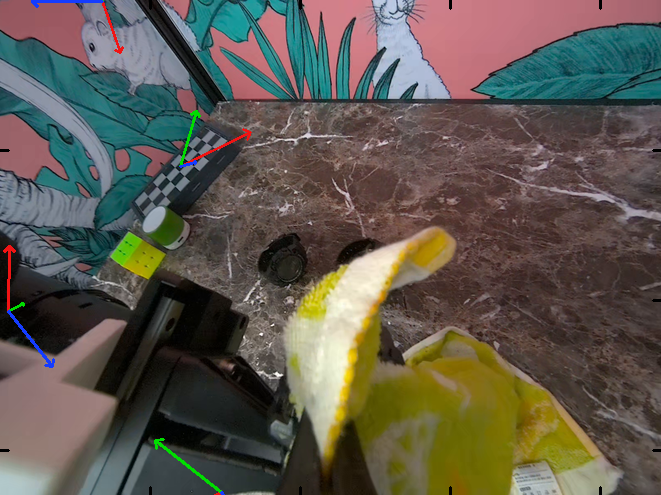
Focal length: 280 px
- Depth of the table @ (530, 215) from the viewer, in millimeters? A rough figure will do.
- Roughly 336 millimeters.
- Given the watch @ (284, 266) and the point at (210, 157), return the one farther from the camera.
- Farther: the point at (210, 157)
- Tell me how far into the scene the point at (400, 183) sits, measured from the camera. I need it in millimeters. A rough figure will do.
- Close to 420 millimeters.
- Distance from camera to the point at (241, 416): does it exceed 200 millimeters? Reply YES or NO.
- NO.
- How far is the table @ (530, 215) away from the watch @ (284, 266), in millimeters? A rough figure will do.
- Just about 308 millimeters.
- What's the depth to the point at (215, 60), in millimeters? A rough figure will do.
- The point at (215, 60) sits about 667 millimeters away.
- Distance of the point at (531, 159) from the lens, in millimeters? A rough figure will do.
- It's about 366 millimeters away.
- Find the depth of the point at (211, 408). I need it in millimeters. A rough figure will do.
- The camera is 103 millimeters from the point at (211, 408).
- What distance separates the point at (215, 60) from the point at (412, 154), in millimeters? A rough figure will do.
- Best guess: 544 millimeters.
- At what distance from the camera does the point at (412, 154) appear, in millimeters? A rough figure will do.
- 436 millimeters, roughly.
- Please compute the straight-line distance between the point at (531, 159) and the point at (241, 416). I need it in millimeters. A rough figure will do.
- Roughly 425 millimeters in a straight line.
